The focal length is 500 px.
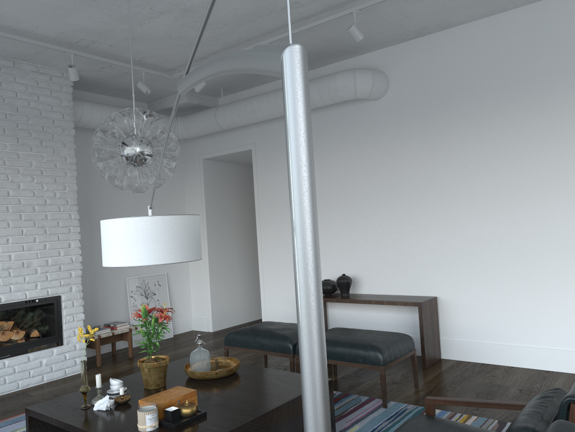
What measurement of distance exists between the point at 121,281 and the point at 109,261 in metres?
4.56

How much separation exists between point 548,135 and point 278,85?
124 inches

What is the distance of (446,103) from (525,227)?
1.40m

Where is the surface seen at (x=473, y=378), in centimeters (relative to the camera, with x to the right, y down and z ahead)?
(160, 139, 428)

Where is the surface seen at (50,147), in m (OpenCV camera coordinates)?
(-2.46, -0.71, 5.17)

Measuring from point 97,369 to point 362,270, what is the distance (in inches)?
120

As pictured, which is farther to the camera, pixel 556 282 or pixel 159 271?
pixel 159 271

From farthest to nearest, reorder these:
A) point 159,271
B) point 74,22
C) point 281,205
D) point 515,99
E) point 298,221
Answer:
1. point 159,271
2. point 281,205
3. point 515,99
4. point 74,22
5. point 298,221

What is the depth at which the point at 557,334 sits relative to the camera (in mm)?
4320

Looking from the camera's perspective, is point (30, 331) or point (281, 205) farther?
point (281, 205)

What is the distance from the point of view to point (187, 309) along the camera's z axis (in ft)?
23.6

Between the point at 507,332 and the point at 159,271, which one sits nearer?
the point at 507,332

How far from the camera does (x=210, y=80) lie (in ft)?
19.8

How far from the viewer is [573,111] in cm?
421

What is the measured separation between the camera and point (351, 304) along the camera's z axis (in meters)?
5.59

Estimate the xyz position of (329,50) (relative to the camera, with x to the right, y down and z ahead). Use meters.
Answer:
(0.45, -1.74, 5.26)

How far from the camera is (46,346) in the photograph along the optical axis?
507 cm

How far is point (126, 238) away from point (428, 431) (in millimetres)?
1753

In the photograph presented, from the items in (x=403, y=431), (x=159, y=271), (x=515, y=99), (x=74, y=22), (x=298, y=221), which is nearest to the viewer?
(x=298, y=221)

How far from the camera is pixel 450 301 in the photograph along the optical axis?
4.90 meters

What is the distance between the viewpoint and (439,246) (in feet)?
16.2

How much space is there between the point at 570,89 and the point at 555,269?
1.53 meters

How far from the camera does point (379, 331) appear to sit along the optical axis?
4179mm
